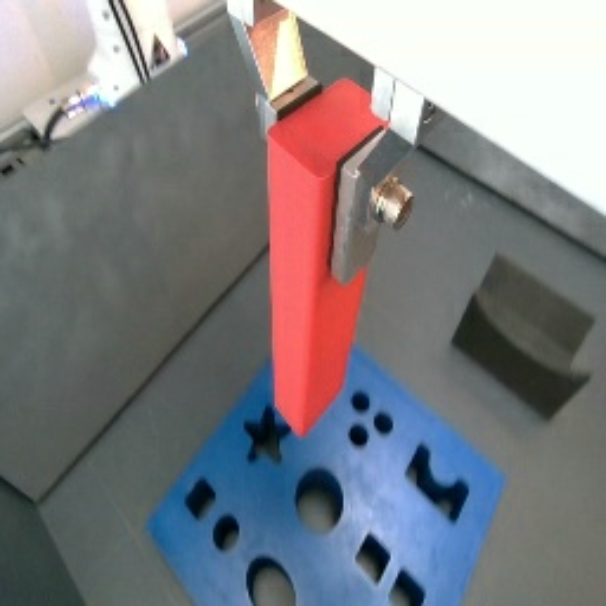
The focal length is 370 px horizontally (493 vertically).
Query: Report the depth value at point (316, 143).
Result: Approx. 124 mm.
Query: Of the two, point (209, 41) and point (22, 495), which one is farther back?
Result: Point (209, 41).
Query: what depth is point (460, 102) at
Result: Approx. 72 mm.
Query: need distance point (316, 143) to point (117, 351)
Result: Approx. 365 mm.
Query: Can you tell how far point (349, 424) is from the camera?
Result: Approx. 357 mm.
